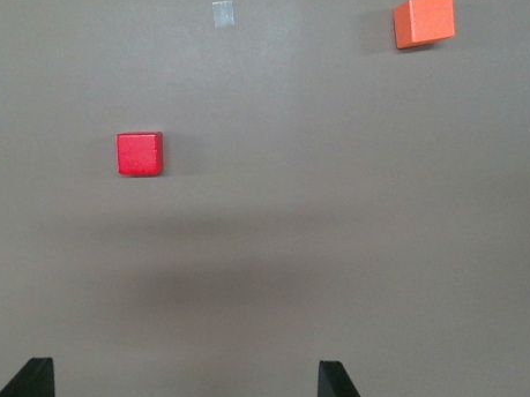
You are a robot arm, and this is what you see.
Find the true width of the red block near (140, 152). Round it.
6 cm
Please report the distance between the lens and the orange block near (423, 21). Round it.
51 cm
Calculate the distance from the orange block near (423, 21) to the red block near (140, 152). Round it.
36 cm
